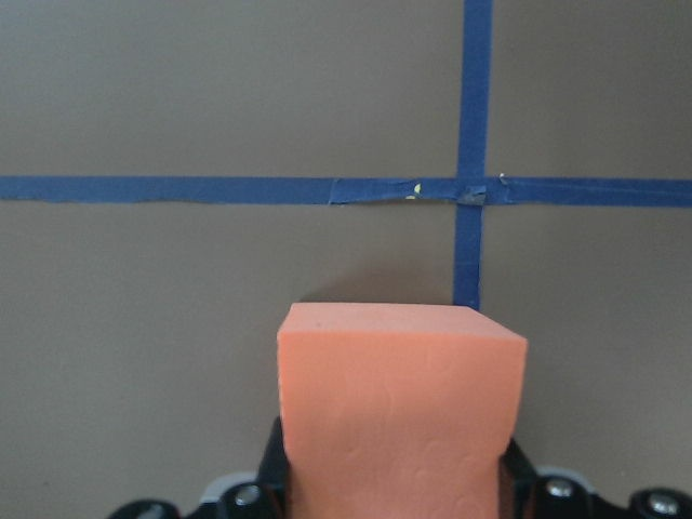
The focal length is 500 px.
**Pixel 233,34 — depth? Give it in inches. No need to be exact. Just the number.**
7

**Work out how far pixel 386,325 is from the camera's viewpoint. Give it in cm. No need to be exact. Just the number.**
13

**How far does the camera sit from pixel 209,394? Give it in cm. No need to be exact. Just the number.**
19

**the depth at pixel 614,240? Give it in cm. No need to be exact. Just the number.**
18

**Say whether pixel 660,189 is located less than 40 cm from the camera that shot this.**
Yep

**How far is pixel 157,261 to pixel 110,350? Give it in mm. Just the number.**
38

